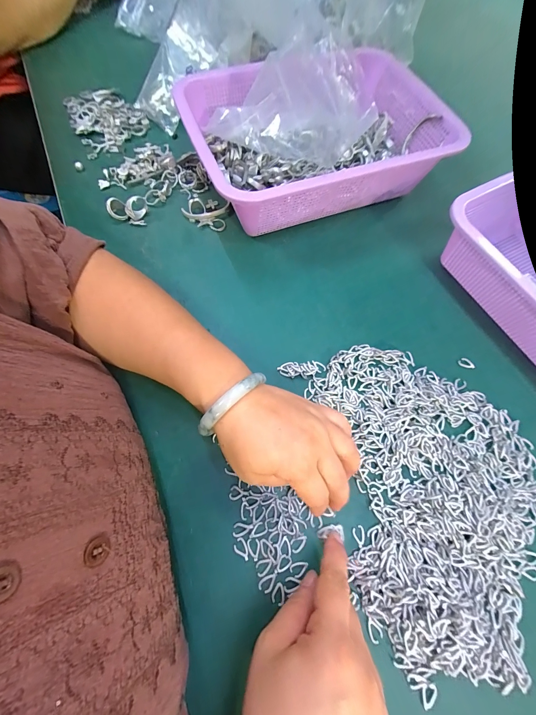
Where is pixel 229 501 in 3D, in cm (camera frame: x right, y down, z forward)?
(-3.3, 12.4, 23.5)

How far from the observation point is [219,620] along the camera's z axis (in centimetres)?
20.7

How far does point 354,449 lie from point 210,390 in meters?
0.12

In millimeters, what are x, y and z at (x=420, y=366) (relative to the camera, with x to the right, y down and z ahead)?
(163, 10, 292)

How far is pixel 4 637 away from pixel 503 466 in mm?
351

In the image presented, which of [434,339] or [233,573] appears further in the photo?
[434,339]

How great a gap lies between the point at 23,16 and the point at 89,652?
2.678 feet

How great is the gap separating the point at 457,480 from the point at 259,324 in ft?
0.78

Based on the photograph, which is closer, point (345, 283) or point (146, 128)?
point (345, 283)

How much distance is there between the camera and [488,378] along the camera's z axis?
0.29 metres

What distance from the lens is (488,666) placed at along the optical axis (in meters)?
0.20

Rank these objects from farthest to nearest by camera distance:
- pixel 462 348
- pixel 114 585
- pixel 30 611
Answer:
pixel 462 348 → pixel 114 585 → pixel 30 611

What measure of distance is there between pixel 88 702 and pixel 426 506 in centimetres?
23.9

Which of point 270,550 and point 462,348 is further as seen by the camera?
point 462,348

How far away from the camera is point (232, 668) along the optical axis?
0.20m

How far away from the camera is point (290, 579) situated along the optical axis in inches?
8.53

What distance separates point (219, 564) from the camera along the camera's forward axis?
21.9cm

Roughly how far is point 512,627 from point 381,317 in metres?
0.28

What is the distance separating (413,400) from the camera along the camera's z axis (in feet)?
0.87

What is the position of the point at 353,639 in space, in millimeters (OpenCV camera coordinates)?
(49, 161, 157)

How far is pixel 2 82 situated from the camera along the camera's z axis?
53.8cm

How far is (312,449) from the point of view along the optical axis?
0.621 feet

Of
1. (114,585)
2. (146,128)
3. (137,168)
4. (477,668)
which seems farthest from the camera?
(146,128)
